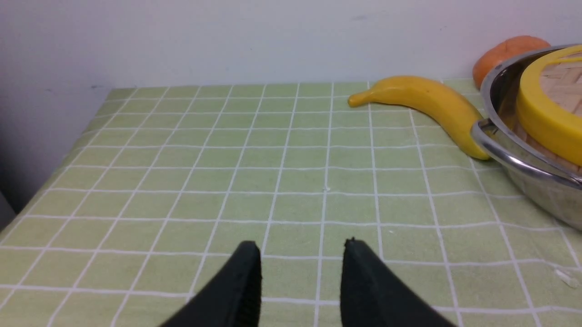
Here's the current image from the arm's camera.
[request] How far into the scene is the pot, counting from the camera? Reply in plain English.
[reply] The pot lies at roughly 29.0 cm from the camera.
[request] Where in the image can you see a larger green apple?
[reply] No larger green apple in view, so I can't say.
